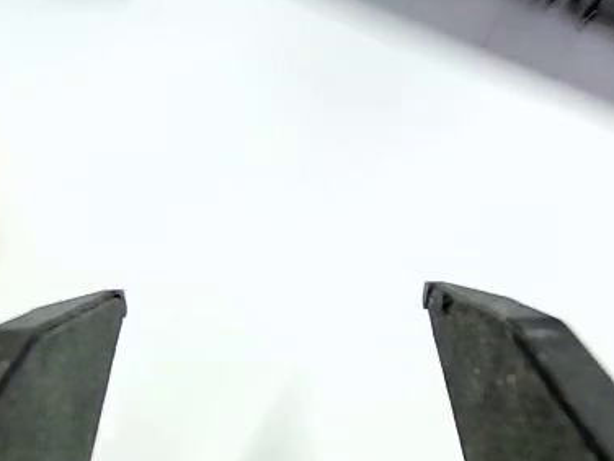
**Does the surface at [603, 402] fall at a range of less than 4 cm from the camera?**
No.

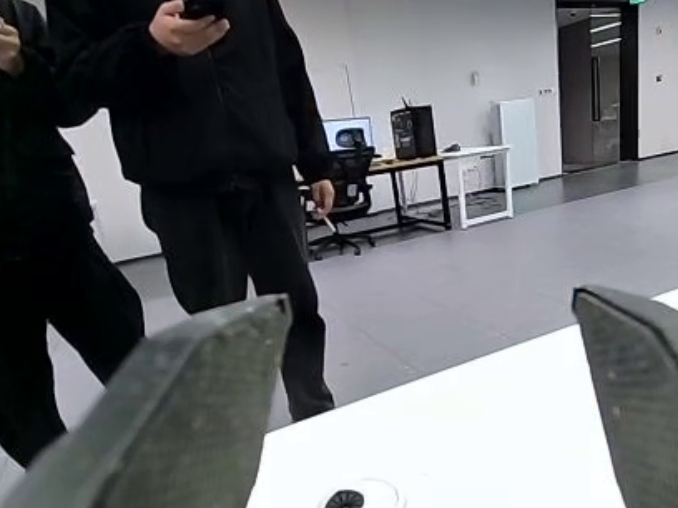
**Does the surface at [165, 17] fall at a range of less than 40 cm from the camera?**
No.

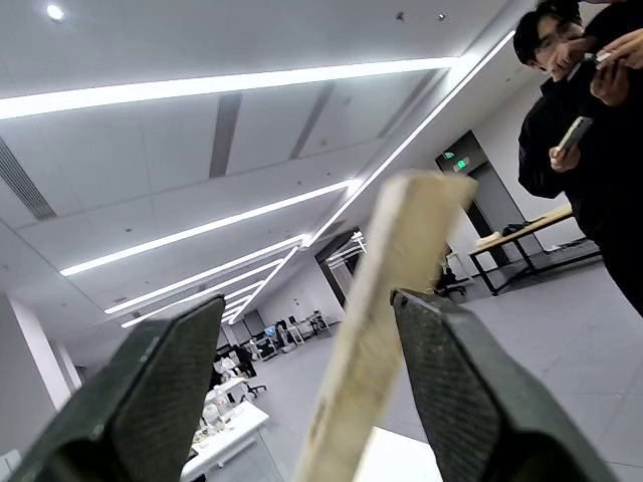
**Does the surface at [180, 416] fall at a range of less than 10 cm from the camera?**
Yes.

